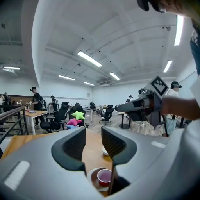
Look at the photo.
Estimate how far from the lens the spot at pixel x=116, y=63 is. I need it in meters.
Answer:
~3.456 meters
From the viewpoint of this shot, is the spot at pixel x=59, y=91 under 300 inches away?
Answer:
yep
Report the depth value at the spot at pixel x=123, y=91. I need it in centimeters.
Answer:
~508.2 centimeters
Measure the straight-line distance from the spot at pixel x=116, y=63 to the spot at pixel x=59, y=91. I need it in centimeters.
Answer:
~512.2 centimeters
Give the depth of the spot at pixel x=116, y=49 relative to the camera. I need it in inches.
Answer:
~91.6 inches
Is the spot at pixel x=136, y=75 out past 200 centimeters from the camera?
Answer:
yep
